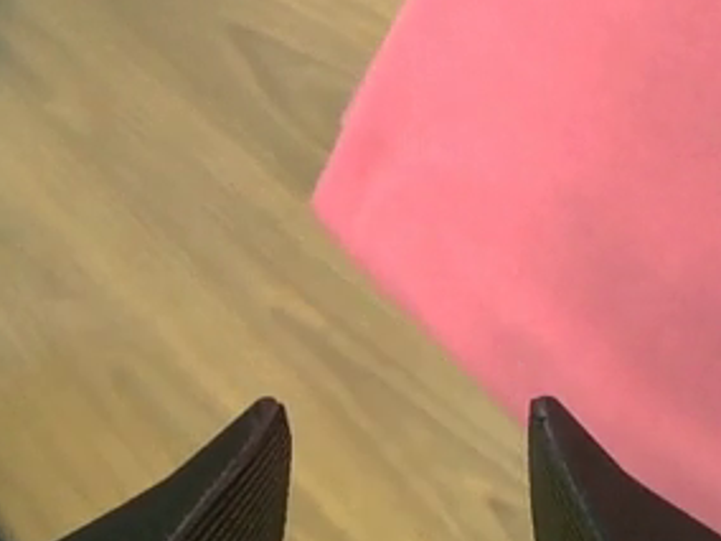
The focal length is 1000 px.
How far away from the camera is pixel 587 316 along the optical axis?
25.2 centimetres

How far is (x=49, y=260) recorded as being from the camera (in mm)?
425

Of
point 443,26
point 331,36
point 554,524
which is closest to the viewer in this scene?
point 554,524

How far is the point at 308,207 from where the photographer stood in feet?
1.055

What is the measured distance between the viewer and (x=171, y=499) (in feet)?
0.353

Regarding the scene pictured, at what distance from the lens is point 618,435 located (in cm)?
24.5

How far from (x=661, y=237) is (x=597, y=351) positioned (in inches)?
1.32

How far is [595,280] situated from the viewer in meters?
0.250

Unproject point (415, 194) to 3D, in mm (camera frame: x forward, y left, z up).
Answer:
(290, -16, 22)

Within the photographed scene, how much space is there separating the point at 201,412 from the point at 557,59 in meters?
0.181

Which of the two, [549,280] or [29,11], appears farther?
[29,11]

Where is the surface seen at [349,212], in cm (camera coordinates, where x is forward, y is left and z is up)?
(30.9, 0.3, 1.8)

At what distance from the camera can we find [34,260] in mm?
432

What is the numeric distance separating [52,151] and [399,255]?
0.635 ft

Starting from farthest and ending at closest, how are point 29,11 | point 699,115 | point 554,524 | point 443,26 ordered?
point 29,11 > point 443,26 > point 699,115 > point 554,524

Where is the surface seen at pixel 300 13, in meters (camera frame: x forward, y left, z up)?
(0.324, 0.018, 0.082)

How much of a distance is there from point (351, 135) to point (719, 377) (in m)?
0.136

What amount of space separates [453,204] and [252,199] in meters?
0.086

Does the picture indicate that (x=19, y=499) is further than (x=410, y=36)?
Yes

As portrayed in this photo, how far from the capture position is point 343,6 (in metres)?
0.311

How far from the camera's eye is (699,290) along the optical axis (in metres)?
0.232

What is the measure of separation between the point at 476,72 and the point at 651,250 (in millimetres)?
72

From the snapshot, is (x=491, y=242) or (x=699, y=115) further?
(x=491, y=242)
